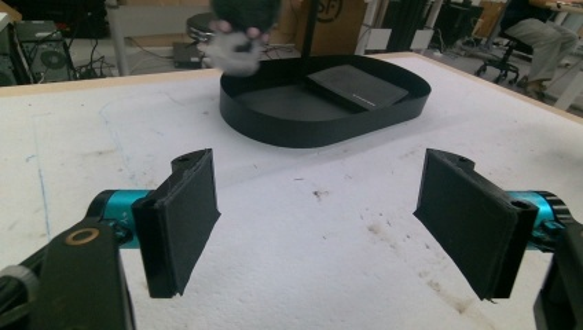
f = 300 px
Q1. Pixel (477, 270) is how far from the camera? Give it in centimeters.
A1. About 8 cm from the camera.

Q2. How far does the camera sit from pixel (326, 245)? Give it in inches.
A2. Looks like 8 in.

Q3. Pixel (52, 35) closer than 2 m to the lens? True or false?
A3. True

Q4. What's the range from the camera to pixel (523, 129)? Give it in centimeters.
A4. I'd say 41 cm.

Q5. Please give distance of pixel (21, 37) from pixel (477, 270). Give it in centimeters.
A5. ~164 cm

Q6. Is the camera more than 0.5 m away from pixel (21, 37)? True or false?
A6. True

